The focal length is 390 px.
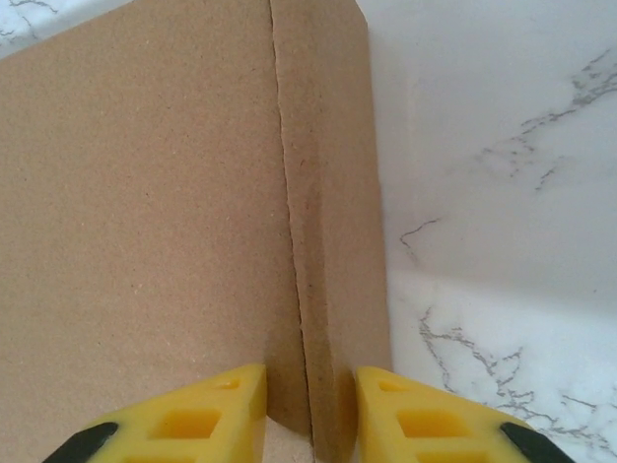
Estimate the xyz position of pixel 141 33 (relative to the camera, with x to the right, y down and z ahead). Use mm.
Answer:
(-46, -55, 106)

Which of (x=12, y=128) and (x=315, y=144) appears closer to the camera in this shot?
(x=315, y=144)

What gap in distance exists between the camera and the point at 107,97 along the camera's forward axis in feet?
0.373

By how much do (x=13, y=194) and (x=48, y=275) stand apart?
3.4 cm

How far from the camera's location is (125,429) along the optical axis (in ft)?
0.203

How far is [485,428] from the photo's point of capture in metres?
0.062

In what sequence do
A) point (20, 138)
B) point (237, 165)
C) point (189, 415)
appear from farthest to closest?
point (20, 138) → point (237, 165) → point (189, 415)

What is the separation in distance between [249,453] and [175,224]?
0.196 ft

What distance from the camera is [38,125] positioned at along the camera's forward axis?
12.9 cm

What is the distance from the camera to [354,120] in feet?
0.351

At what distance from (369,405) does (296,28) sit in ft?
0.261

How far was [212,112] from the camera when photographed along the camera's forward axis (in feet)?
0.317

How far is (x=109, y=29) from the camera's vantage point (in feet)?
0.368

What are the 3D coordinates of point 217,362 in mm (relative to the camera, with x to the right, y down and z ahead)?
(-24, 34, 102)

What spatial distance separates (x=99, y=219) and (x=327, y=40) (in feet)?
0.278

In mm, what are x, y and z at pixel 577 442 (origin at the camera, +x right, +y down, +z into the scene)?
(77, 60, 109)

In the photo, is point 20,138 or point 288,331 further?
point 20,138

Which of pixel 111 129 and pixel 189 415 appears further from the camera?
pixel 111 129

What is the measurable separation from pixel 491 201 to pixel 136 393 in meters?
0.121

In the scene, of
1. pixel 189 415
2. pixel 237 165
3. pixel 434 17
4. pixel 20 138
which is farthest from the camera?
pixel 20 138

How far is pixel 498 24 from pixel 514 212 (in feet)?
0.173

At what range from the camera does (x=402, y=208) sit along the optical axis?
0.407 ft

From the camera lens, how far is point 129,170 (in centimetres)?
11.1
